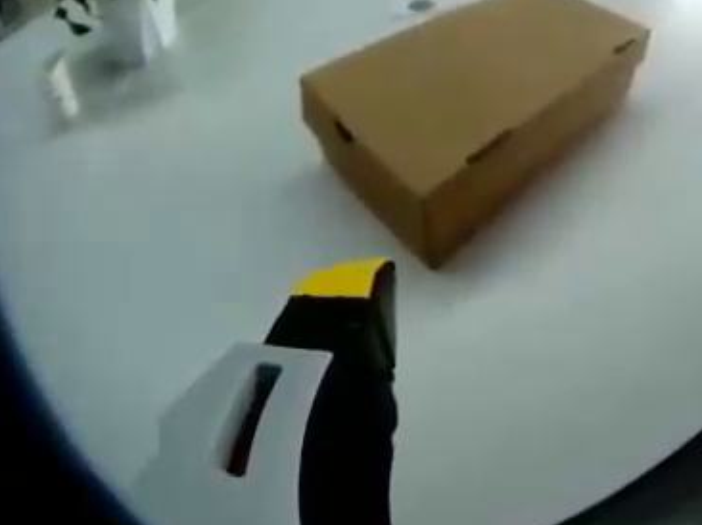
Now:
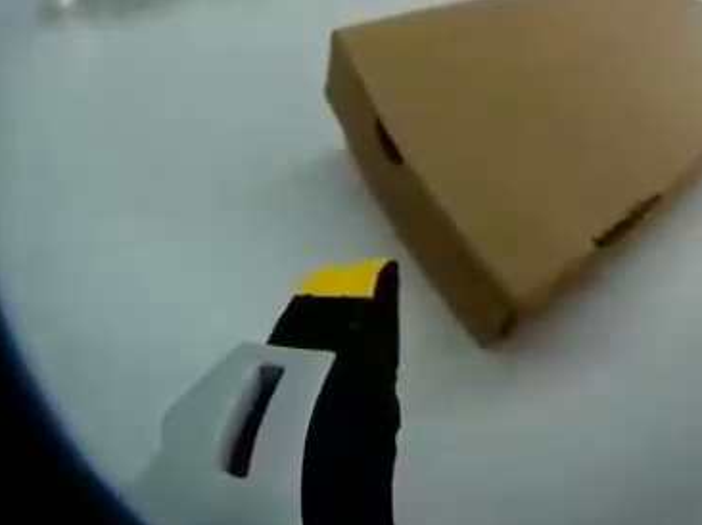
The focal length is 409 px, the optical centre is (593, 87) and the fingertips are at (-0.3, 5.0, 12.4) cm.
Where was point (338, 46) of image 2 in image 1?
[306, 86]
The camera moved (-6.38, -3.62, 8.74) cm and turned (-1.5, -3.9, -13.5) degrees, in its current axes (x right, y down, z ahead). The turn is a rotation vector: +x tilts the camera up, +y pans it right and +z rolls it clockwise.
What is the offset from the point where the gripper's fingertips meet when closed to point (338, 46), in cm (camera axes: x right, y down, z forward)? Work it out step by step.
Same point in image 1: (306, 86)
Lens distortion: too large to triangulate
Depth ≈ 17.6 cm
Right of the camera ≈ -12.8 cm
Down from the camera ≈ -2.0 cm
Offset = (right, down, depth) - fingertips = (-12.8, -2.0, 17.6) - (-0.3, 5.0, 12.4) = (-12.5, -7.0, 5.2) cm
If I closed now, would that point be between the fingertips? no
